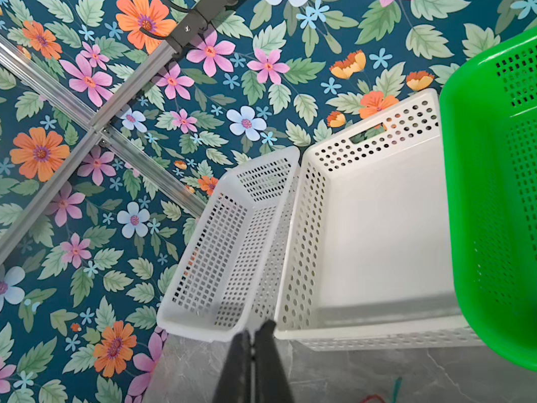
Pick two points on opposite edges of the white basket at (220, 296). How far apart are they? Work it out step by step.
Physical size: about 35.3 cm
Opposite edges: (204, 340), (280, 149)
Apparent size = sqrt((280 - 204)^2 + (340 - 149)^2) = 206 px
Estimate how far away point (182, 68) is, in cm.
66.7
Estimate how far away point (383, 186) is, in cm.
58.3
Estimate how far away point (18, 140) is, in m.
0.773
